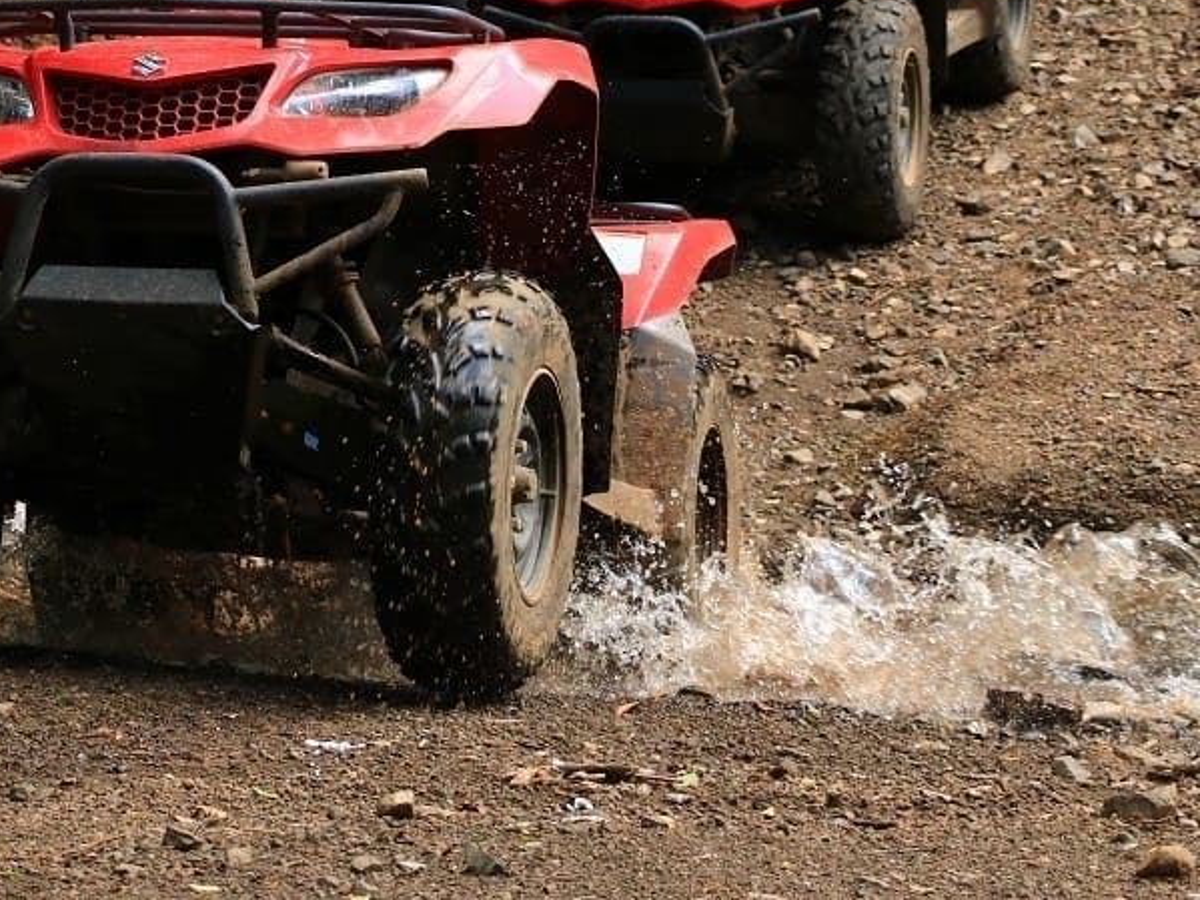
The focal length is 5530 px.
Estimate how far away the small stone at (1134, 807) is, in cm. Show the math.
Edge pixels: (1101, 805), (1177, 805)
Physical size ≈ 11.2 cm
Apparent size = 1177 - 1101 = 76 px
Depth = focal length * physical size / apparent size = 5530 * 11.2 / 76 = 814.9 cm
